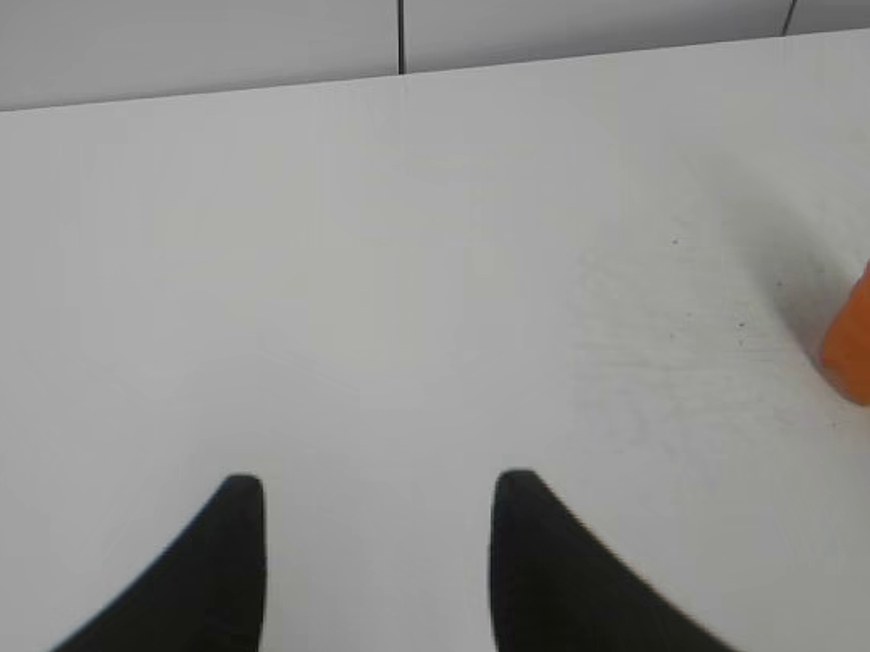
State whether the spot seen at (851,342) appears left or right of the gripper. The side of the gripper that the spot seen at (851,342) is on is the right.
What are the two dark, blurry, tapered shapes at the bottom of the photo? They are the fingers of the gripper.
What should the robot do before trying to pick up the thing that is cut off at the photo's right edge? Move right to see it fully
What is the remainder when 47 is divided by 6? 5
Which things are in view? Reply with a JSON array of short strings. ["white surface", "orange object", "two gripper fingers"]
